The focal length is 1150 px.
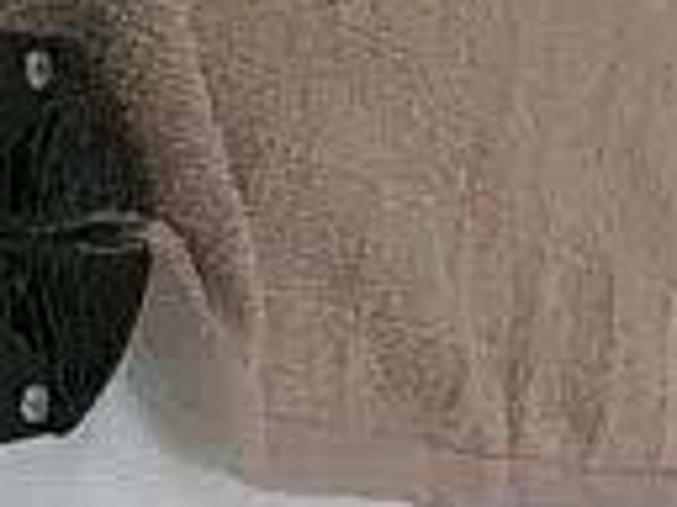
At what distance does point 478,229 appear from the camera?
10.94 inches

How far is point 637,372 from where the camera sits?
31.6 cm

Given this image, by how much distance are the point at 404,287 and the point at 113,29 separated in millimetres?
88

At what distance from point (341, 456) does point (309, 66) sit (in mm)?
85

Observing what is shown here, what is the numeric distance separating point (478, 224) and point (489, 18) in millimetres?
51

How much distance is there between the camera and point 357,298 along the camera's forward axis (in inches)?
9.89

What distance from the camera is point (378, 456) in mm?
262

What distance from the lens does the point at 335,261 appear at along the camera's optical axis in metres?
0.248

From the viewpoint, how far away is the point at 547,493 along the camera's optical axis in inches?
11.68

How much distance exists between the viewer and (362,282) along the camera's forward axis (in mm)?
252

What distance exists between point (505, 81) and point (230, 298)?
3.87 inches

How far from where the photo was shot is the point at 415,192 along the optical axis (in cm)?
26.3

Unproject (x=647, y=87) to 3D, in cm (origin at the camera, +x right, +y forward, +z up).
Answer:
(8.9, 32.0, 4.8)

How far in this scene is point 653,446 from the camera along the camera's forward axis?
1.058ft

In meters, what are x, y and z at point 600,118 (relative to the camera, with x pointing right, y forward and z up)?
(0.072, 0.306, 0.037)

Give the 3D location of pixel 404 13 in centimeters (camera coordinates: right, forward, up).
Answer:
(1.6, 26.4, 5.5)
